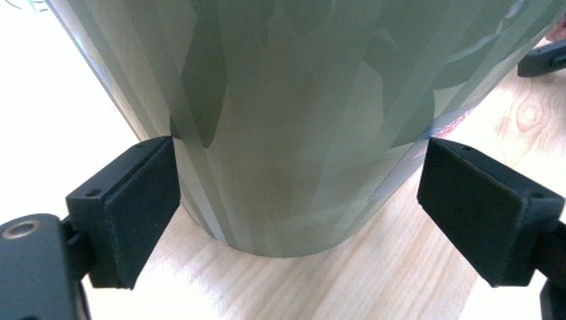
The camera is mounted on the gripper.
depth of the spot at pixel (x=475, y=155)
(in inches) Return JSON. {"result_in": 3.2}
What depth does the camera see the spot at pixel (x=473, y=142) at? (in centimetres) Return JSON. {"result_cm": 25.2}
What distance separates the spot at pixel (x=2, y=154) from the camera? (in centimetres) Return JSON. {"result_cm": 21.8}
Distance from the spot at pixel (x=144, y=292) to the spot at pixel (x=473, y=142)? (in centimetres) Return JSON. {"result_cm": 27.7}
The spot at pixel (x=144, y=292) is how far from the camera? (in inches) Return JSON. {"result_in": 6.5}
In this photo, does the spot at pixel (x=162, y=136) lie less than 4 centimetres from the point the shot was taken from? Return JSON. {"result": false}
